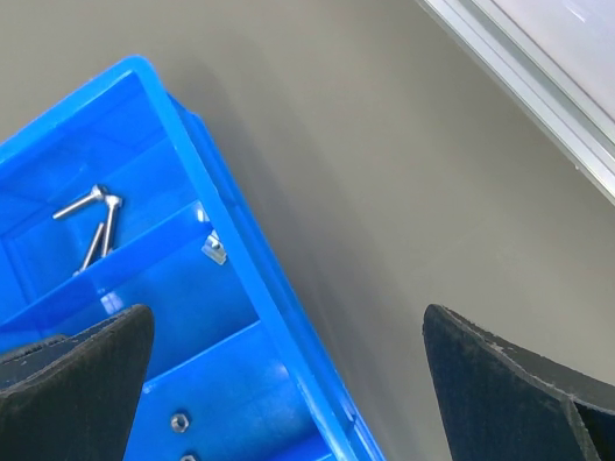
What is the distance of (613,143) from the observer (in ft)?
0.964

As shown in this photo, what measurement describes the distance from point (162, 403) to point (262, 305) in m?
0.147

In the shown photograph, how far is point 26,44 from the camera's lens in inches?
15.36

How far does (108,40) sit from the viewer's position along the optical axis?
1.227 feet

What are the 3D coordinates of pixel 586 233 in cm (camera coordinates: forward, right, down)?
(28.8, 17.5, 0.2)

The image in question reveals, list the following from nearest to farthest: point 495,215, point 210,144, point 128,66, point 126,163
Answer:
point 128,66, point 495,215, point 210,144, point 126,163

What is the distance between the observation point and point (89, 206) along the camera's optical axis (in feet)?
1.162

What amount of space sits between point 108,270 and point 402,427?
8.76 inches

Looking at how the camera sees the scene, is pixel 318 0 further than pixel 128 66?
Yes

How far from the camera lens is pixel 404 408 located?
294 millimetres

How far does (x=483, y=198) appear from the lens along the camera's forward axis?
11.92 inches

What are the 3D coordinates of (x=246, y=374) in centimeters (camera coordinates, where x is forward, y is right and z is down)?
(31.4, -4.3, 10.1)

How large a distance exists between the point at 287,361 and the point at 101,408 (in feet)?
0.423

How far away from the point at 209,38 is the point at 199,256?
169 millimetres

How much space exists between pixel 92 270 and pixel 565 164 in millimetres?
313

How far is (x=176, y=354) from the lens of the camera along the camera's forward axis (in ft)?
1.064

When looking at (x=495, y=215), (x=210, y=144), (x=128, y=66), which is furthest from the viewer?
(x=210, y=144)

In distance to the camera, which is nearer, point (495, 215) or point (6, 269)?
point (495, 215)

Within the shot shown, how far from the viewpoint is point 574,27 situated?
304 mm

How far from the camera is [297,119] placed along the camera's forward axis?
1.096ft

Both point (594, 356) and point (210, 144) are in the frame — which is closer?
point (594, 356)

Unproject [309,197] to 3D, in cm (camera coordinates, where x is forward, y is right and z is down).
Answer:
(32.5, 0.1, -2.3)

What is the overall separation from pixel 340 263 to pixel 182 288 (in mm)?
117
